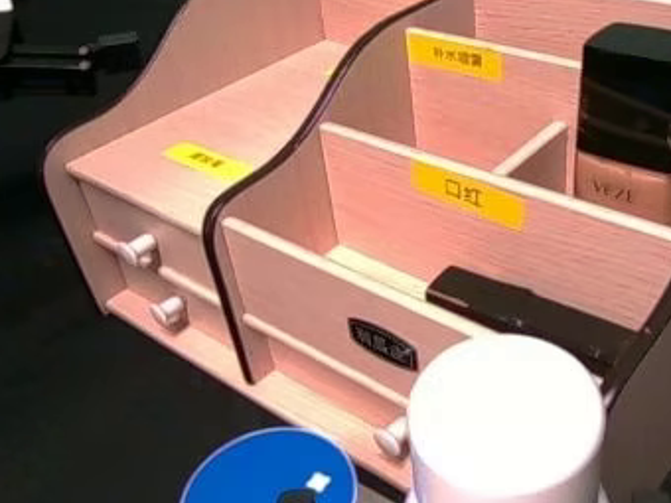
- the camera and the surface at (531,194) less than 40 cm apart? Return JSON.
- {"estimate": true}
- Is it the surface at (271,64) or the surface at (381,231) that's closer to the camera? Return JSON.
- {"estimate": "surface at (381,231)"}
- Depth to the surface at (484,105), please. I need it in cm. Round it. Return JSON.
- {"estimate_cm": 33}
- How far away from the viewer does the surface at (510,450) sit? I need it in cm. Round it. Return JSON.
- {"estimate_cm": 13}
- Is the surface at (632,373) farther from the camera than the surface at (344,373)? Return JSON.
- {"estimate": false}
